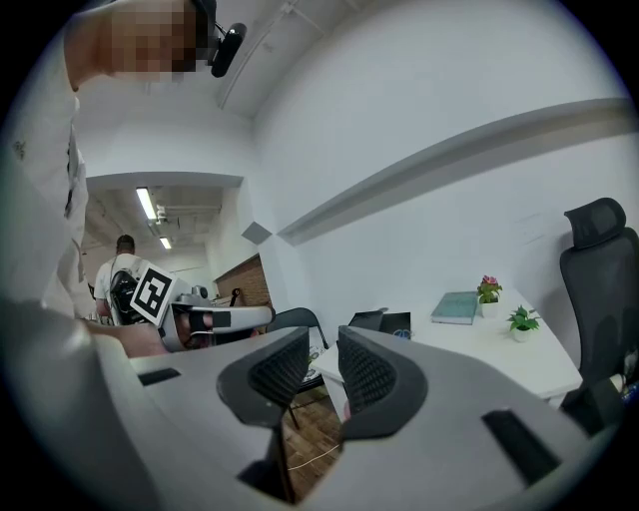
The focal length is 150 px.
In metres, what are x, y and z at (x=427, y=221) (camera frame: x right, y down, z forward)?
(0.540, -0.165, 0.665)

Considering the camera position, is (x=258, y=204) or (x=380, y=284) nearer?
(x=380, y=284)

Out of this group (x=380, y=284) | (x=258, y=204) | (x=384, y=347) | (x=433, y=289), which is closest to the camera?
(x=384, y=347)

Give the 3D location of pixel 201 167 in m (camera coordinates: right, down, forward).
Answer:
(-1.053, -0.757, 1.006)

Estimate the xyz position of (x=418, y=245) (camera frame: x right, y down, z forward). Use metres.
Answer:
(0.514, -0.045, 0.716)

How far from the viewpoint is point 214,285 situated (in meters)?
4.768

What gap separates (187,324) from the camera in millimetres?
138

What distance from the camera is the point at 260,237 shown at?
142.7 centimetres

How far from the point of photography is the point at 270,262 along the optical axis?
1.438 m

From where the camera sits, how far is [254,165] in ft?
4.428

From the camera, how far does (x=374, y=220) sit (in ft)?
2.825

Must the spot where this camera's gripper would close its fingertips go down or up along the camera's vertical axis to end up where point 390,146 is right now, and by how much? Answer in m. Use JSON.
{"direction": "up", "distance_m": 0.558}

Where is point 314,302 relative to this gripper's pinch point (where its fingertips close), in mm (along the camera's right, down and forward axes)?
(-62, 405, 1248)

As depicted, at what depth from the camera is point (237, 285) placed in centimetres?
309.0

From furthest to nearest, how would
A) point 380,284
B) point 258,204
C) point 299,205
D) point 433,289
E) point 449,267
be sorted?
point 258,204, point 299,205, point 380,284, point 433,289, point 449,267

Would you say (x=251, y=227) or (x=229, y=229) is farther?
(x=229, y=229)

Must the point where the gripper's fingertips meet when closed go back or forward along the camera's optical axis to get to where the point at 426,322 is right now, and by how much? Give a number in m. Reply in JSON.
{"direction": "forward", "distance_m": 0.424}

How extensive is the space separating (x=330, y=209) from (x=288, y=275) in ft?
2.298

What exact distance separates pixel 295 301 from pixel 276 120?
1745mm

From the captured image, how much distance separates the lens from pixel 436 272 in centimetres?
66.8

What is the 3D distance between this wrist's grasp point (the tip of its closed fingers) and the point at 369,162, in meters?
0.802

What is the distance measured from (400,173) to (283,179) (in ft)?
2.931

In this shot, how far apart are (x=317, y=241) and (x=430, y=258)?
2.653 feet

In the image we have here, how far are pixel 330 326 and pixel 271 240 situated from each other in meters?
0.958

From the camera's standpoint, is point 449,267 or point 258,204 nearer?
point 449,267

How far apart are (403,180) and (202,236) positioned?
18.761 feet

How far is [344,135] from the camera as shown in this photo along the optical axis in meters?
0.732
